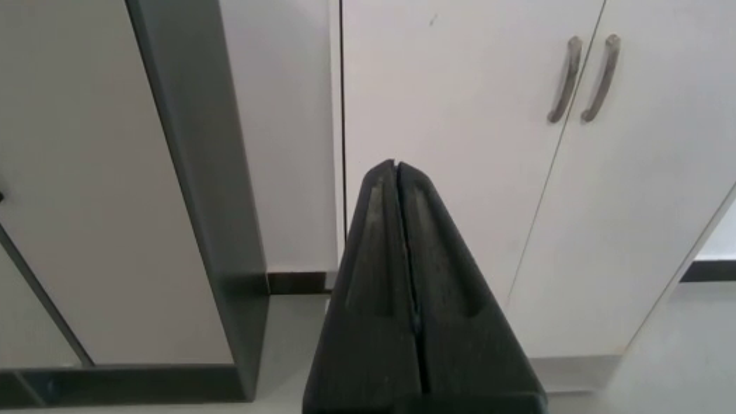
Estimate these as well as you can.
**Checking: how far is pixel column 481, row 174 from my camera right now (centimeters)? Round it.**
53cm.

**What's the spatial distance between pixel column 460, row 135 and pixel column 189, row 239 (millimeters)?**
Roughly 347mm in a straight line.

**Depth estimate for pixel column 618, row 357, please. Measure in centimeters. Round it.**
82cm.

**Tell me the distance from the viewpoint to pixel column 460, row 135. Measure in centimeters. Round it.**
Depth: 49cm.

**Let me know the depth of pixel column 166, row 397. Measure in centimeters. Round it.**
Around 85cm.

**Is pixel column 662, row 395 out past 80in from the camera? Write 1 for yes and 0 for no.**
0

